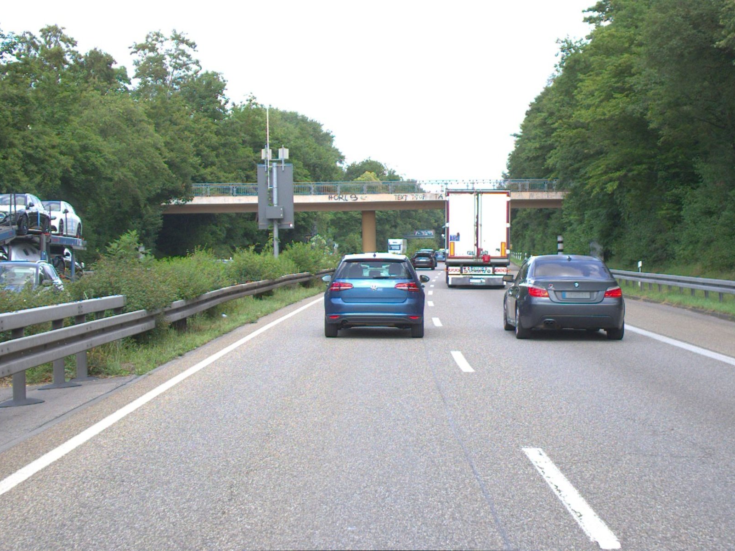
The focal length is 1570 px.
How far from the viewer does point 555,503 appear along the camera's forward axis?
9822mm

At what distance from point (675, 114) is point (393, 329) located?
33.1 metres

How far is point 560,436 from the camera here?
44.0 ft

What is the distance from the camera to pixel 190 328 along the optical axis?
27381mm

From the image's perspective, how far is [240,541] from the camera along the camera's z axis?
336 inches

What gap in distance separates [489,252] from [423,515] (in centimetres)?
5325

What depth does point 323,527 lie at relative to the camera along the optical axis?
29.1ft

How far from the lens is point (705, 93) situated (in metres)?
56.8

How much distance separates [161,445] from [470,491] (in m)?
3.43

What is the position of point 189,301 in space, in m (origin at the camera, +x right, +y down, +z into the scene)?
(-2.73, 0.40, 24.26)

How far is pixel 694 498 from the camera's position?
10.0 m

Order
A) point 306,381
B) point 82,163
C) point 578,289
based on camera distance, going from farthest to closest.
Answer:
1. point 82,163
2. point 578,289
3. point 306,381

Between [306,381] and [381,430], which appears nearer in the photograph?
[381,430]

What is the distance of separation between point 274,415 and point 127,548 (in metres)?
6.77

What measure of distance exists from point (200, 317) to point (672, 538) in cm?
1837

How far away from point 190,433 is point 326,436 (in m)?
1.21

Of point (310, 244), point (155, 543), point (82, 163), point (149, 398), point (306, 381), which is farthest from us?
point (82, 163)

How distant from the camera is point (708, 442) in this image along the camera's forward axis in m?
13.0

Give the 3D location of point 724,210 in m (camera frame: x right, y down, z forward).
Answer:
(13.60, -2.44, 59.92)

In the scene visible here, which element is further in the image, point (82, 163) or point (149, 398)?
point (82, 163)

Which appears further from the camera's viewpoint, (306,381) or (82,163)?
(82,163)

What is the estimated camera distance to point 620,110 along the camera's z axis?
215 feet

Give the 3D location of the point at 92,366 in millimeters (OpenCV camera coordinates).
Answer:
(-3417, 1122, 19546)
